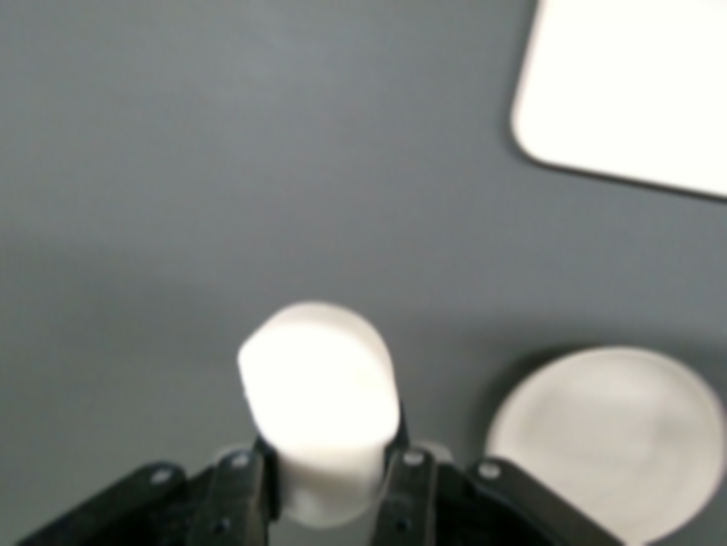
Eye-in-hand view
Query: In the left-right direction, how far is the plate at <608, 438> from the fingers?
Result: Best guess: 232 millimeters to the right.
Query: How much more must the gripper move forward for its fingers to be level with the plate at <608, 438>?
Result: Estimated 230 millimeters.
